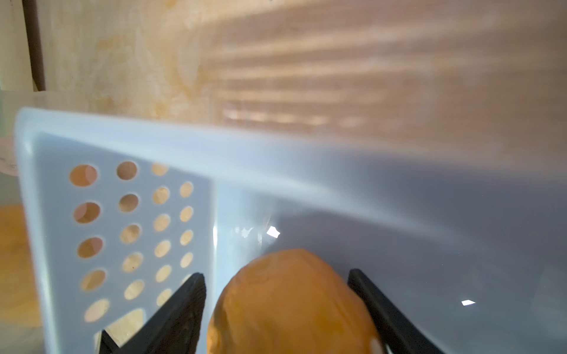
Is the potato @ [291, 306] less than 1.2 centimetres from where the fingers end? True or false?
False
